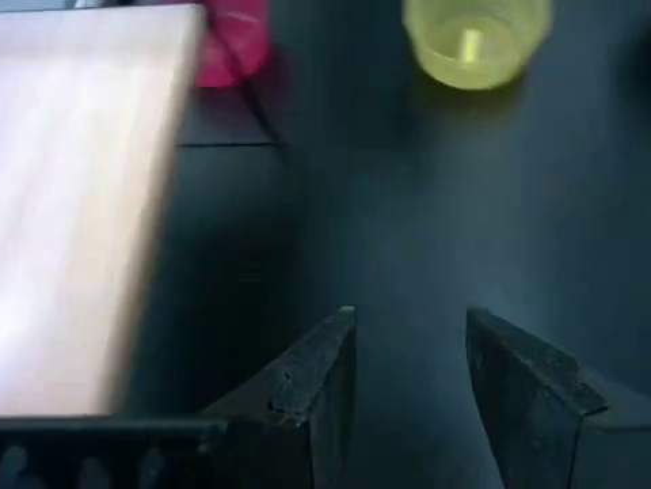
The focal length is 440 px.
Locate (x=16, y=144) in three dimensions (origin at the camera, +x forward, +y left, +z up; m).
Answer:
(0.268, 0.174, 0.057)

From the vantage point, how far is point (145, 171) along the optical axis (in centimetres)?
24.4

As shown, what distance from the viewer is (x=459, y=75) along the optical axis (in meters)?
0.380

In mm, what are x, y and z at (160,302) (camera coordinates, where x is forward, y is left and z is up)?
(381, 136, -48)

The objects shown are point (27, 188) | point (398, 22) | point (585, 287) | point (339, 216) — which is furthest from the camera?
point (398, 22)

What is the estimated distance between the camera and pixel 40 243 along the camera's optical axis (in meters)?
0.241

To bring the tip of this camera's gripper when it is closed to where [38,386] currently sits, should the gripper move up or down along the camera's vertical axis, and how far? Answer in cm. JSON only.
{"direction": "down", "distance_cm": 4.5}

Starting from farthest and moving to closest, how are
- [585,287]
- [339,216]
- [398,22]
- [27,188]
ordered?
[398,22] > [339,216] > [585,287] > [27,188]

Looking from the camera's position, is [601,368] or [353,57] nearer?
[601,368]

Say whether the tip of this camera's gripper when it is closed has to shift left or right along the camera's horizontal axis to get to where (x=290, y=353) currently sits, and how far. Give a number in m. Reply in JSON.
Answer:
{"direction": "left", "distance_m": 0.028}

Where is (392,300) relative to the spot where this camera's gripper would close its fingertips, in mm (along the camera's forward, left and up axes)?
(230, -31, -24)

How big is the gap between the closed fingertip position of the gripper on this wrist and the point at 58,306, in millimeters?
192

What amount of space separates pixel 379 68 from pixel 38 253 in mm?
319

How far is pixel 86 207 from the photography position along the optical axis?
0.243 meters

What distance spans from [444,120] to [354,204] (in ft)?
0.367

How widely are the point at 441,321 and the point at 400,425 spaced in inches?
3.17

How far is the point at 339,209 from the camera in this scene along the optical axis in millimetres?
375

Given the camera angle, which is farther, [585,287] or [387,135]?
[387,135]

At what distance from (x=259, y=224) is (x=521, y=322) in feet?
0.745

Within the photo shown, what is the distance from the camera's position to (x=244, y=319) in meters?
0.359

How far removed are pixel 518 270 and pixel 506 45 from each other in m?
0.215

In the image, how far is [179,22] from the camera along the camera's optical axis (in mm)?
277

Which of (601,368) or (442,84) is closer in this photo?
(601,368)

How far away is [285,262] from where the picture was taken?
1.211 ft

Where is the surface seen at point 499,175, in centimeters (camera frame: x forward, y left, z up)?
(35.4, -14.6, 5.7)

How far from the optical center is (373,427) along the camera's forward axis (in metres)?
0.309

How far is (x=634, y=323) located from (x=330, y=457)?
0.311 m
